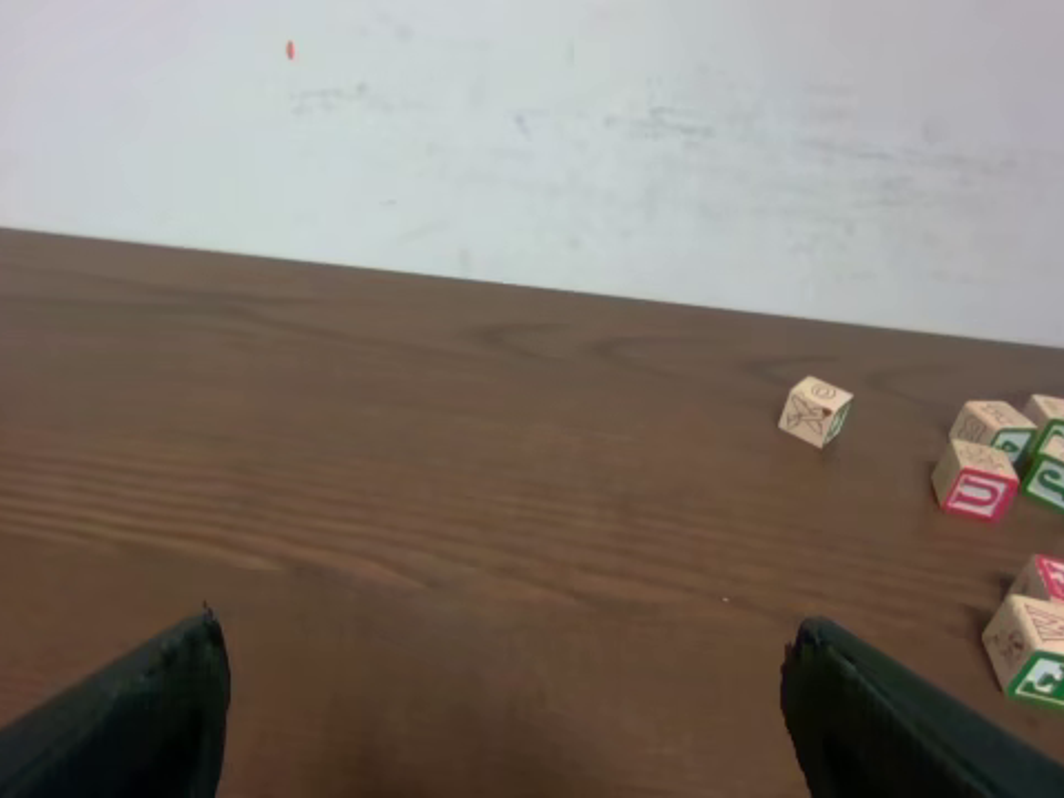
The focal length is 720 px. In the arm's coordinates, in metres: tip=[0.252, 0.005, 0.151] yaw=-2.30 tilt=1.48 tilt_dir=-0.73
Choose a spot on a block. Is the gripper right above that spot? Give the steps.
Block: at (1051, 663)
Spot straight below the gripper: below the picture
Offset right in the picture ≈ 0.234 m
Offset up in the picture ≈ 0.127 m
Picture right, in the arm's axes = (cos(yaw), sin(yaw)) = (cos(-2.30), sin(-2.30)) = (-0.666, -0.746)
Picture up, in the arm's axes = (-sin(yaw), cos(yaw)) = (0.746, -0.666)
Move = offset right × picture right + offset up × picture up = 0.234 × (-0.666, -0.746) + 0.127 × (0.746, -0.666) = (-0.061, -0.259) m
Goal = tip + move = (0.252, 0.005) + (-0.061, -0.259) = (0.191, -0.254) m
Length of the move = √((-0.061)² + (-0.259)²) = 0.266 m
Lined up (within 0.02 m)? 0.266 ≥ 0.02, so no
